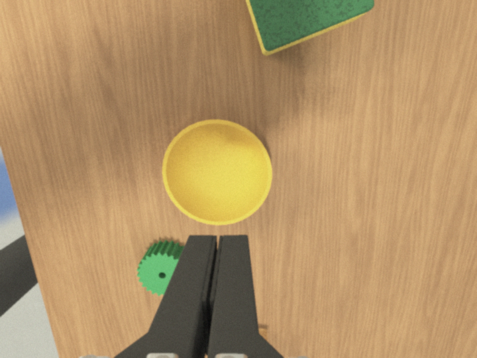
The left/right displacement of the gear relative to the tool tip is 6.5 cm to the left.
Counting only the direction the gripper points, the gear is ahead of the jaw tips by 11.3 cm.
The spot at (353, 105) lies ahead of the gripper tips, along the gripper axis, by 13.8 cm.
